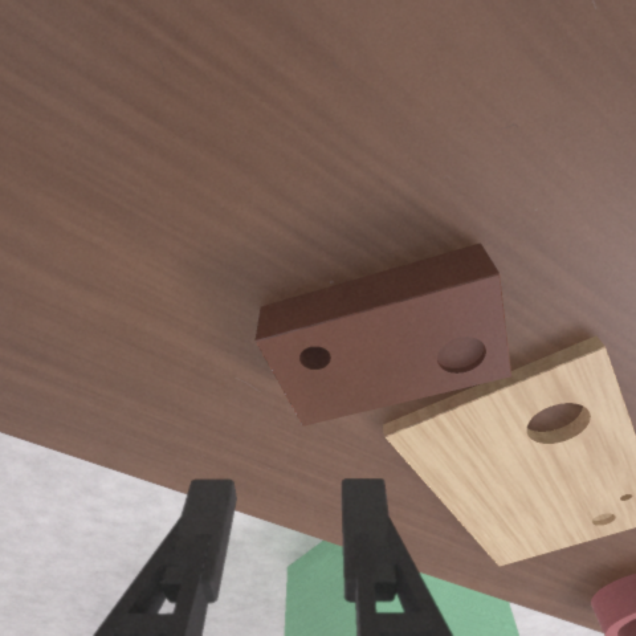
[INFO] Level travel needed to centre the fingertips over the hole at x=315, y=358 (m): 0.02
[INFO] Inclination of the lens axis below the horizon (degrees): 53
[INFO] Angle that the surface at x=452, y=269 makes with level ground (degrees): 90
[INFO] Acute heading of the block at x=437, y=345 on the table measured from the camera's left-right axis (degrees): 19
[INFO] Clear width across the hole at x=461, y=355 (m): 0.02
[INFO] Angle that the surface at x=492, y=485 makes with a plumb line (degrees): 90
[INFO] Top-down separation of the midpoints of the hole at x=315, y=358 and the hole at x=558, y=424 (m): 0.14
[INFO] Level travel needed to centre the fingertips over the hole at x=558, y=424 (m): 0.15
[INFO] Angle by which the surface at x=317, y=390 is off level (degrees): 0
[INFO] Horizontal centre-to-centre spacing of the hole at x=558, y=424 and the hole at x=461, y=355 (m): 0.09
